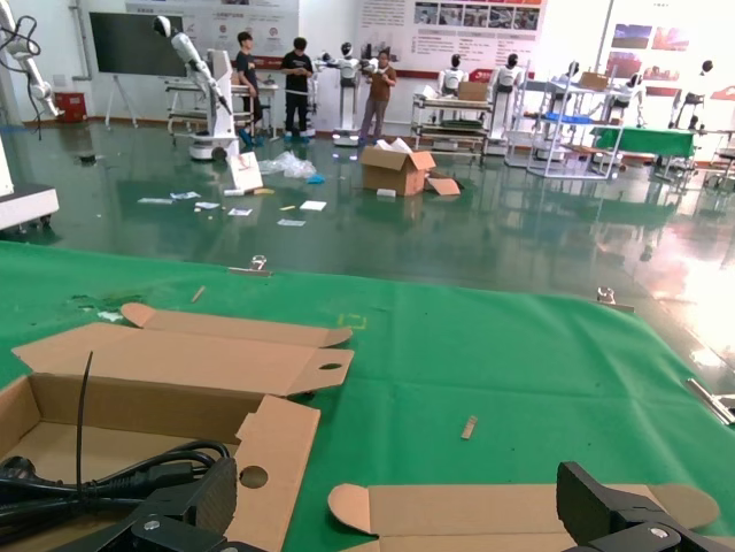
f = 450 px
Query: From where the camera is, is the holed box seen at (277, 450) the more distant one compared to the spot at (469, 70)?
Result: no
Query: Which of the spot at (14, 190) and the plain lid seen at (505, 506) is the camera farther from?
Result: spot at (14, 190)
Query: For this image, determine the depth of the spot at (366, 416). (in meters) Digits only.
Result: 0.452
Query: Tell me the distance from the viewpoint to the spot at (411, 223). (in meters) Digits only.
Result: 3.639
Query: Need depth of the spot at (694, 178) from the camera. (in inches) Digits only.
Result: 207.6
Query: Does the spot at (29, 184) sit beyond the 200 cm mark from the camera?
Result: yes
